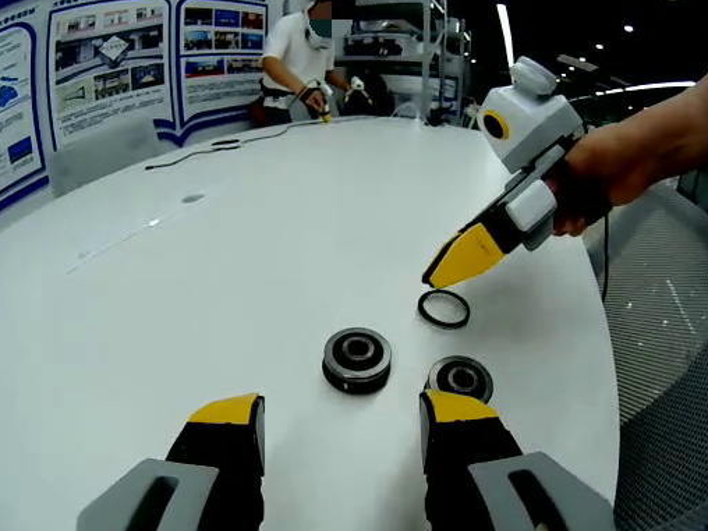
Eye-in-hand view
Query: What's the camera's distance to the person at (304, 50)? Roughly is fine.
Result: 124 centimetres
